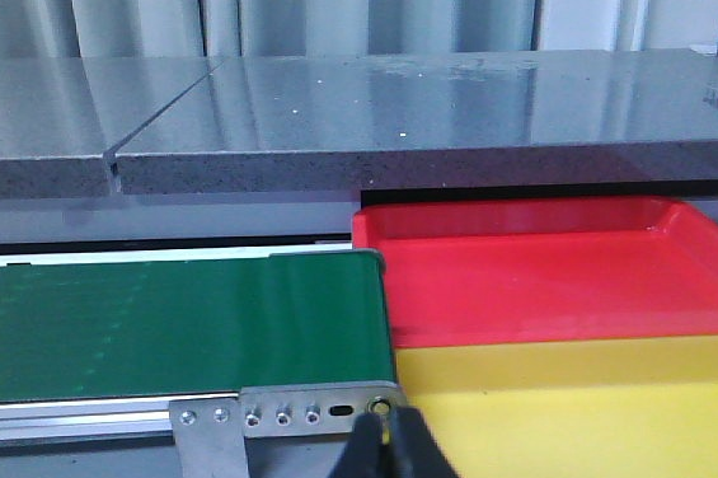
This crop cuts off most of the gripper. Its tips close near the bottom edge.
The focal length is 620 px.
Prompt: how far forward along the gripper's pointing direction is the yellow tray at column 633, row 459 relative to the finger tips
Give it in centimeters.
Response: 19.9

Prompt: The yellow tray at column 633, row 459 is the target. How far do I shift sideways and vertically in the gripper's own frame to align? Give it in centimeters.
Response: 13.5 right; 14.1 down

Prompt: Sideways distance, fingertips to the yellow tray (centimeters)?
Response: 13.5 right

